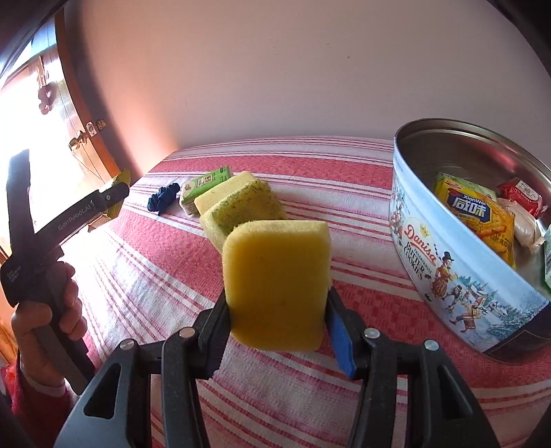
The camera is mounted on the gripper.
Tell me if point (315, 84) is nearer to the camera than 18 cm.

No.

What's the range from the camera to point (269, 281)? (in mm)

95 mm.

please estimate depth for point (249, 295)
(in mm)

97 mm.

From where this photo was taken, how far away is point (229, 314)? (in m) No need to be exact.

0.10 m.

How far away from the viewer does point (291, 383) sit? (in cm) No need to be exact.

10 cm.

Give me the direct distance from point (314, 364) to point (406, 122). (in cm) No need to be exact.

33 cm.

